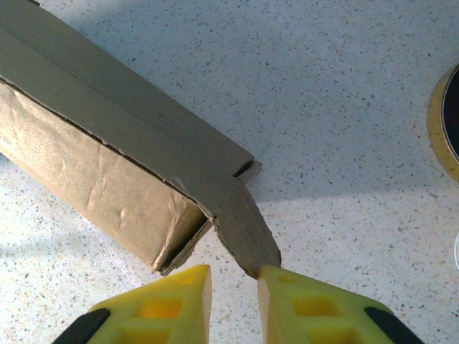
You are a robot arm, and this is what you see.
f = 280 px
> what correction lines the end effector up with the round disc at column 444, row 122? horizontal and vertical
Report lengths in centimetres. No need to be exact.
Right by 19 centimeters, up by 1 centimeter.
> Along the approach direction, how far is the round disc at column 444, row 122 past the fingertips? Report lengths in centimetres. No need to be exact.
17 centimeters.
